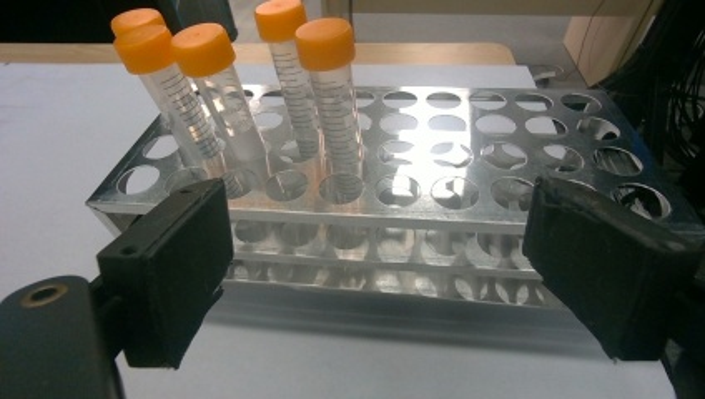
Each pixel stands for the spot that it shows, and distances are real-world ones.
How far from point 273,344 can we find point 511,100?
0.583 ft

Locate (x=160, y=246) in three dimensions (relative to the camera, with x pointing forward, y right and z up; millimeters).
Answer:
(66, -35, -9)

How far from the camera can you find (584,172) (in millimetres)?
149

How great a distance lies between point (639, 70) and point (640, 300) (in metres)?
1.35

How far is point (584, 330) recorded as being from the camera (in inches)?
6.97

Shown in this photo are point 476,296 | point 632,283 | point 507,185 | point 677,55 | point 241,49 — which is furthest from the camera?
point 677,55

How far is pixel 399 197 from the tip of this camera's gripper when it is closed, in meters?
0.04

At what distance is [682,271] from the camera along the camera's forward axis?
0.06 meters

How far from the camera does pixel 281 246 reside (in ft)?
0.55

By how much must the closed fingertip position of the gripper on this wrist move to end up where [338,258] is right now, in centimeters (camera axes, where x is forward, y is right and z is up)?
(5.1, -1.5, -2.0)

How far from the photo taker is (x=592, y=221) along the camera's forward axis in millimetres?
74

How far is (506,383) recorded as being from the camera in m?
0.16

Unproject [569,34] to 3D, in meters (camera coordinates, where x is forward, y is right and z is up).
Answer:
(1.828, 1.107, 0.843)

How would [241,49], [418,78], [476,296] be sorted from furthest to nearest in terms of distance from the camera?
1. [241,49]
2. [418,78]
3. [476,296]

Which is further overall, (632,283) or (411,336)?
(411,336)

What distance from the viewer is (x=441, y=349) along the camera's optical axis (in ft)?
0.58

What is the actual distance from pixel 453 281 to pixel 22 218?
29.4 centimetres

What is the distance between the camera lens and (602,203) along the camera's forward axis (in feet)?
0.25

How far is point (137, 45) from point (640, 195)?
7.87 inches

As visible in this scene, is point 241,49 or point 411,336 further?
point 241,49

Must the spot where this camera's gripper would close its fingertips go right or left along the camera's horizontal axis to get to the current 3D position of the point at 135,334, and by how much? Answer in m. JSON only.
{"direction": "left", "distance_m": 0.048}

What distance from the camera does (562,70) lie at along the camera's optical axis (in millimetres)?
1689

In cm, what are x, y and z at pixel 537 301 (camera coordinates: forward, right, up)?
(16.9, 8.7, -4.8)

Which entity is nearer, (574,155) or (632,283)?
(632,283)

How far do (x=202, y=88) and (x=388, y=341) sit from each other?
0.469ft

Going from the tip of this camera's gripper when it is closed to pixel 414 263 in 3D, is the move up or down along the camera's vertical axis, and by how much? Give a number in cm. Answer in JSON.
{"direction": "down", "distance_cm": 2.2}

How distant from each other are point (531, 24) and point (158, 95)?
2422 mm
